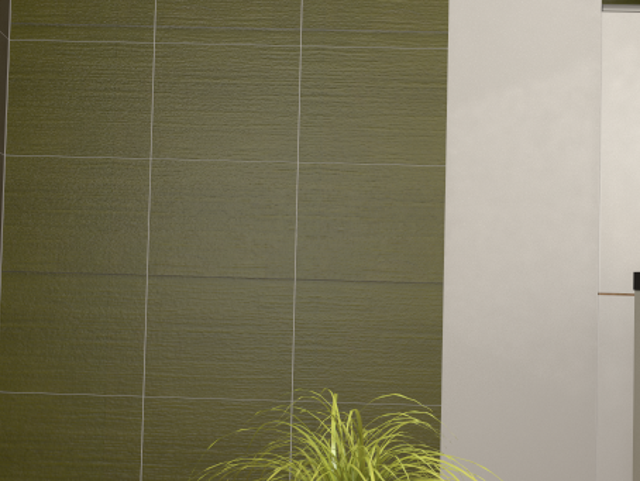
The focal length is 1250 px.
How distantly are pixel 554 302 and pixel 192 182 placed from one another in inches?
52.6

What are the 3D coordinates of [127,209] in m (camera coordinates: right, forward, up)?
(-0.68, 4.39, 0.11)

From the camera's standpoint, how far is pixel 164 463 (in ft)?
14.3

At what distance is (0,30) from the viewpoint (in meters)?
4.25

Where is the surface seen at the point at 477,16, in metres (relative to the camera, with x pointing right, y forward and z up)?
(0.55, 4.47, 0.79)

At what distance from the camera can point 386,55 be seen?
175 inches

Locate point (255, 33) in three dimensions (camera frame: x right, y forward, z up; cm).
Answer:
(-23, 443, 74)

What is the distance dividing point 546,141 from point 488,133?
0.20m

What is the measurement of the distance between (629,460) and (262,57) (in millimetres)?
1898

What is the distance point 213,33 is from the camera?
14.5 ft

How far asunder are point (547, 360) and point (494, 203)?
1.89 feet

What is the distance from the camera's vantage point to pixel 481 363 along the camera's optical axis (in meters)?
4.43

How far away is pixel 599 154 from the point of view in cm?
447

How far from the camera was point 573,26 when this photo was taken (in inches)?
176

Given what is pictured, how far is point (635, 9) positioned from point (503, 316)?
1179 millimetres

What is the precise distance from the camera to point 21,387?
4353 millimetres

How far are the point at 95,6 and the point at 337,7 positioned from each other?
0.86 meters

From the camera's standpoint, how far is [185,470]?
4371 millimetres
